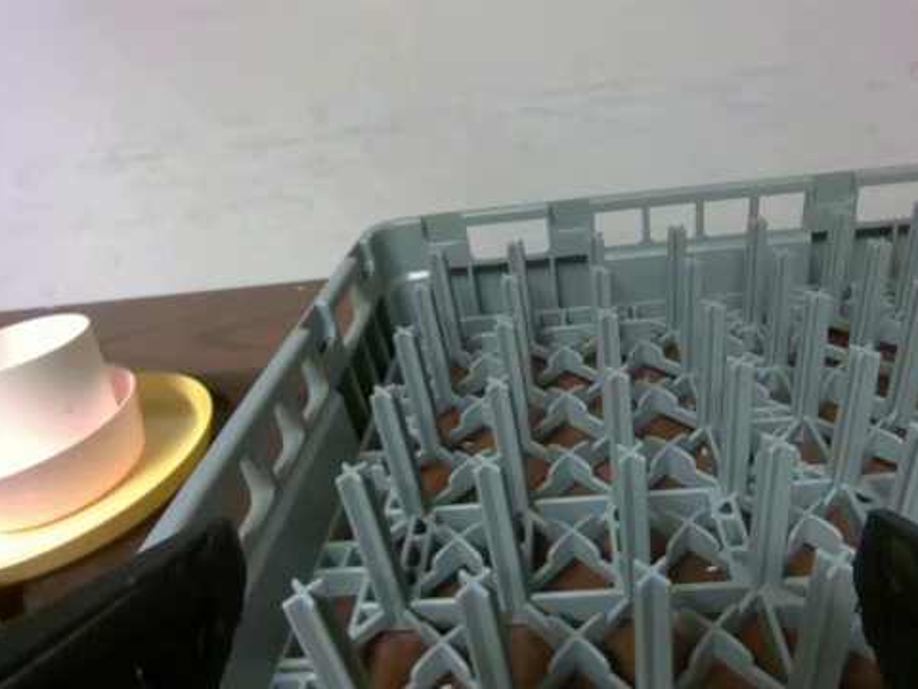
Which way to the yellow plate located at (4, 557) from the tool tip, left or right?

Left.

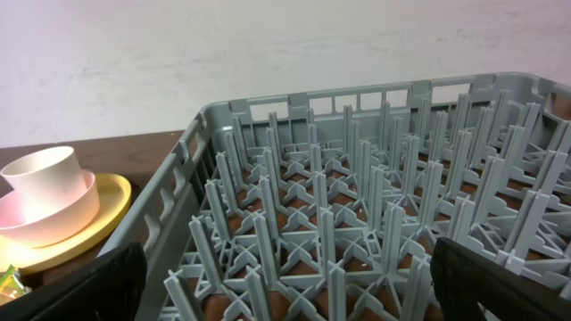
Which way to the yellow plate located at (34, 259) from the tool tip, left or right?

Left.

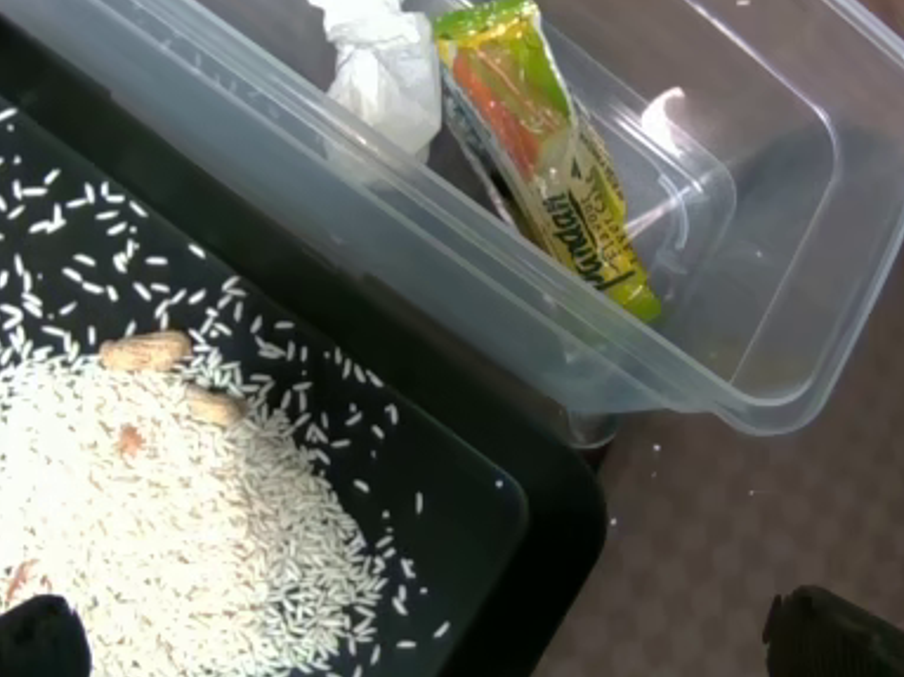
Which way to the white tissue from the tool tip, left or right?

Left.

